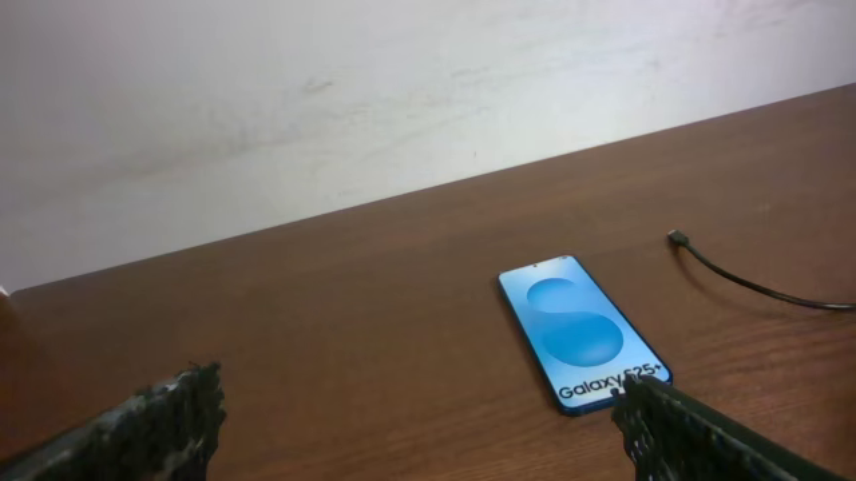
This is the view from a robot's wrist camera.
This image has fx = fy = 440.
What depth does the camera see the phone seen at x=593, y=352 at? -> 30.5 cm.
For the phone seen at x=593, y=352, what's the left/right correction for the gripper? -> Right 11.6 cm.
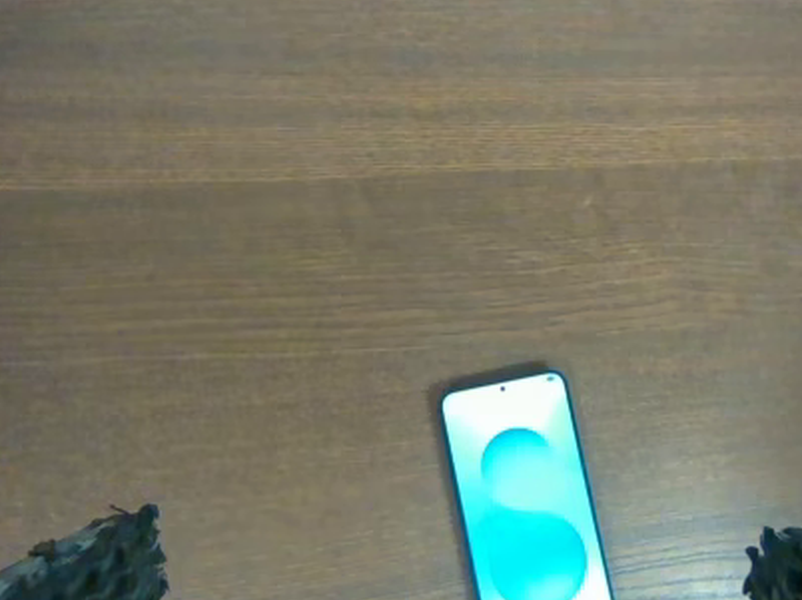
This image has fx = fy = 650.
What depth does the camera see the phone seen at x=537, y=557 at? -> 36.0 cm.
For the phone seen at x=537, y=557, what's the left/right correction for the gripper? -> Right 3.8 cm.
